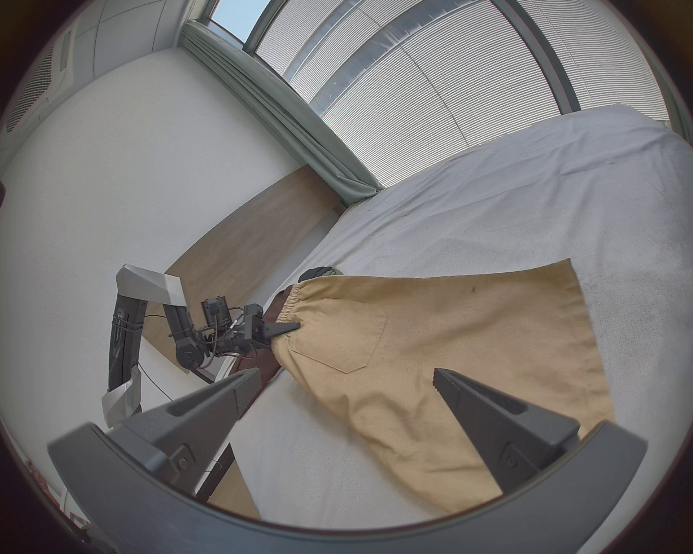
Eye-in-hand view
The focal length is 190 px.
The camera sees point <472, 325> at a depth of 20 cm.
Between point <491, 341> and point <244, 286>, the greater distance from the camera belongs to point <244, 286>.
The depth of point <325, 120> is 105 cm.
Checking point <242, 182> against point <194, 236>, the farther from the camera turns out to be point <242, 182>.
